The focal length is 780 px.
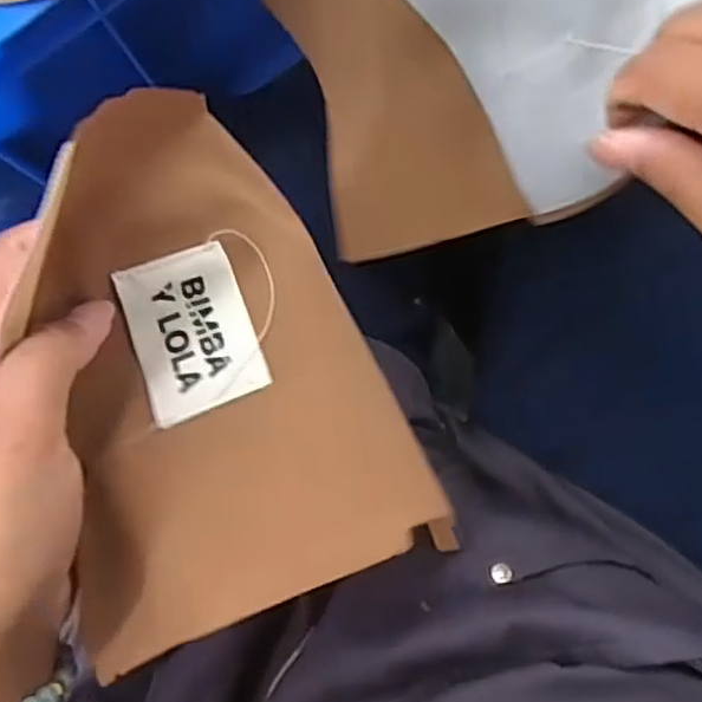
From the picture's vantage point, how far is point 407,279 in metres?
0.444

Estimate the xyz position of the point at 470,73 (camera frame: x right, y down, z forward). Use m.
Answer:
(0.050, -0.116, 0.332)

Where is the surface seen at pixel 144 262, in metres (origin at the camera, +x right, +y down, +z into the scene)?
(-0.071, -0.030, 0.268)

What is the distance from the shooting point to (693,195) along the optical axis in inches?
9.85

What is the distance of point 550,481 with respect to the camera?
0.391 meters

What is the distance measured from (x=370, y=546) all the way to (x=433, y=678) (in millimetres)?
93

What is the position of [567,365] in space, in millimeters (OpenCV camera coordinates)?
(118, 9, 423)

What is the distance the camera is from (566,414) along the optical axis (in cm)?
42.1

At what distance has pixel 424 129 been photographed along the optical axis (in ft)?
1.239

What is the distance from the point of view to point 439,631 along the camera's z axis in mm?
305

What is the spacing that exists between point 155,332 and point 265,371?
41 millimetres

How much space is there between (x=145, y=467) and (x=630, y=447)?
0.262 meters

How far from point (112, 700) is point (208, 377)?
16.9 centimetres

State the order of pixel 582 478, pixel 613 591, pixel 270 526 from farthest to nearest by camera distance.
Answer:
pixel 582 478 → pixel 613 591 → pixel 270 526

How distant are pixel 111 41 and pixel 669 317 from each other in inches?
12.62

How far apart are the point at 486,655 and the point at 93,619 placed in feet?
0.483

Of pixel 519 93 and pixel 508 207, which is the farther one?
pixel 508 207

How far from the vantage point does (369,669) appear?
30.6 centimetres

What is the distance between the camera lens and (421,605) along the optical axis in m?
0.313

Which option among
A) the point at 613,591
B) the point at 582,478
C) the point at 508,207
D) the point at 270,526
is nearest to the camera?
the point at 270,526

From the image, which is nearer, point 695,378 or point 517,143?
point 517,143

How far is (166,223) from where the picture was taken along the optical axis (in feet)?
0.894
